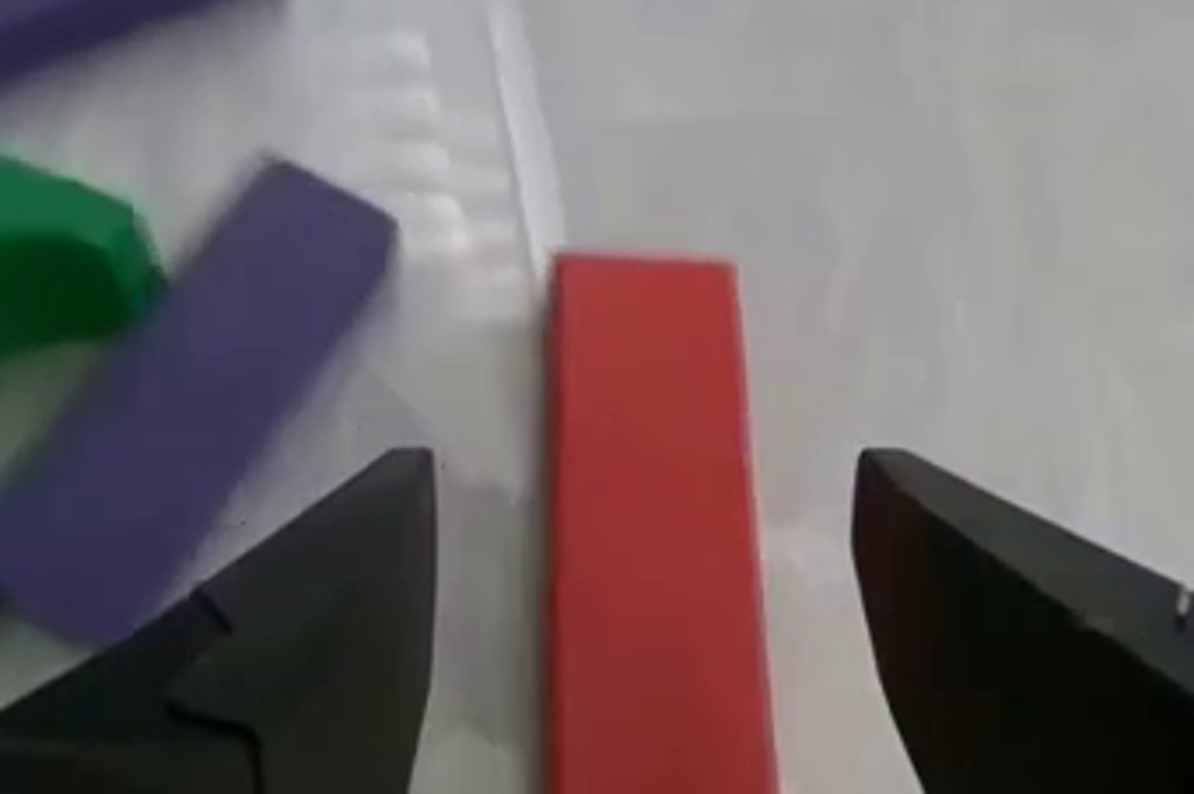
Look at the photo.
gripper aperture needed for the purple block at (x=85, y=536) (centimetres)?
2.6 centimetres

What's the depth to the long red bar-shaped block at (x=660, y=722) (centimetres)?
14.9 centimetres

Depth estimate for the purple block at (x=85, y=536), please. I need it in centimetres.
15.2 centimetres

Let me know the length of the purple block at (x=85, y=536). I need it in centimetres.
7.7 centimetres

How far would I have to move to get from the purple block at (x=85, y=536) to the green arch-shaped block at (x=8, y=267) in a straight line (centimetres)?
3.9 centimetres

